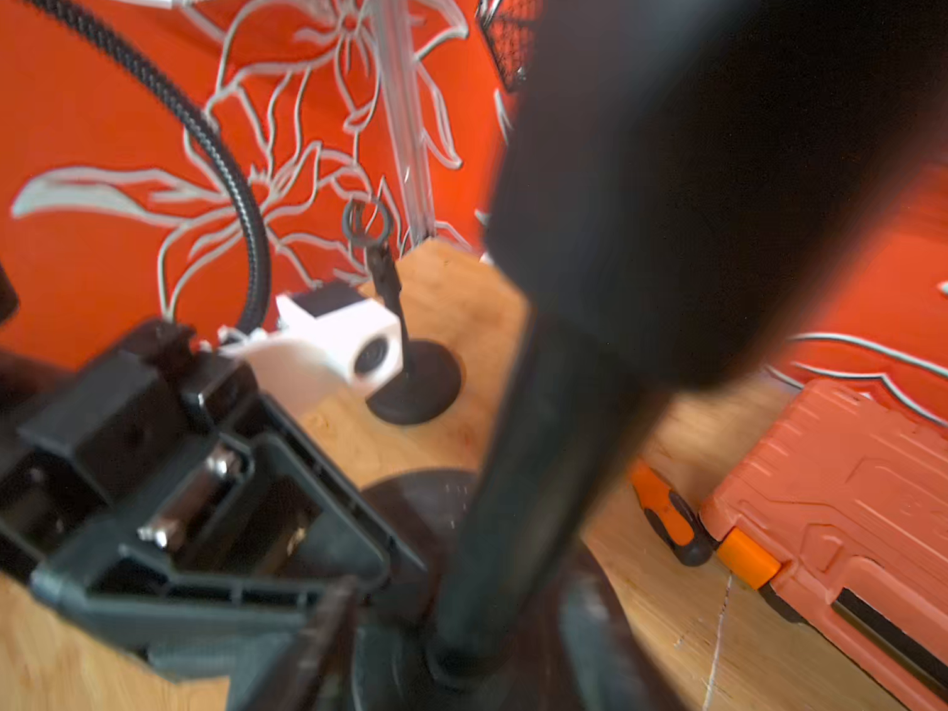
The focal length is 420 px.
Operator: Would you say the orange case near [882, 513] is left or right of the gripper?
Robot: Right
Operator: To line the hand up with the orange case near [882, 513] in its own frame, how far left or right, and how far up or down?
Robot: 30.4 cm right, then 14.4 cm down
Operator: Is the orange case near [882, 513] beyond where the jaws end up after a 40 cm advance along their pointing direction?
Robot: No
